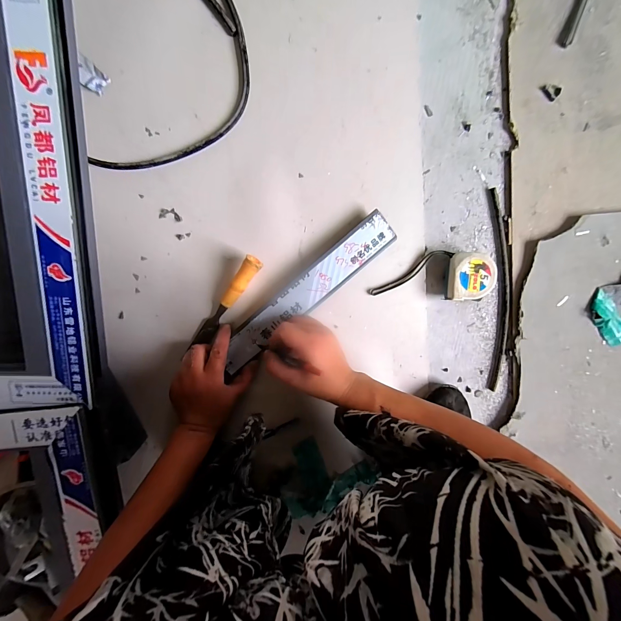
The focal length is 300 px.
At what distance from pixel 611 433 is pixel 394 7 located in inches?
28.89

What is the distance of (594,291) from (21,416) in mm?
768

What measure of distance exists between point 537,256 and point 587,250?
8.0 cm

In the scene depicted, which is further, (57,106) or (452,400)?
(452,400)

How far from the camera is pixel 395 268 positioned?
439 millimetres

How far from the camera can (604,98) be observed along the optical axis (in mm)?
412

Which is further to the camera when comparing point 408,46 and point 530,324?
point 530,324

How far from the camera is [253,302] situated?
43.8 cm

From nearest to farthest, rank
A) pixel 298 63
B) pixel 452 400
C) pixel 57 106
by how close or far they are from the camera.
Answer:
pixel 57 106 → pixel 298 63 → pixel 452 400

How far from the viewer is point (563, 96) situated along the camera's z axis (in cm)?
41.1

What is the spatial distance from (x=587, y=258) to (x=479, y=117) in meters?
0.265

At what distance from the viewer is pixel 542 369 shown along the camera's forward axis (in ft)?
1.549

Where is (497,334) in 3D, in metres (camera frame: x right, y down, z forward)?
(0.299, 0.039, 0.472)

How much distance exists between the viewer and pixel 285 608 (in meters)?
0.159

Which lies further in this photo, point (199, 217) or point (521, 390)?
point (521, 390)

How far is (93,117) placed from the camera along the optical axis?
396 millimetres

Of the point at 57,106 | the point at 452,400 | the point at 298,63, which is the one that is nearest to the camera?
the point at 57,106

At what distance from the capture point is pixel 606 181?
44.2 centimetres

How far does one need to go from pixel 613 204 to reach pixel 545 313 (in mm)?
189

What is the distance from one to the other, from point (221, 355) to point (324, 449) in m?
0.236

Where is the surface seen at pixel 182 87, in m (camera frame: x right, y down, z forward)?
(-0.170, -0.296, 0.393)

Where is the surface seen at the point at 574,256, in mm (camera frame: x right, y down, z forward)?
(397, -81, 445)

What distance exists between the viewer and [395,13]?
0.390 meters
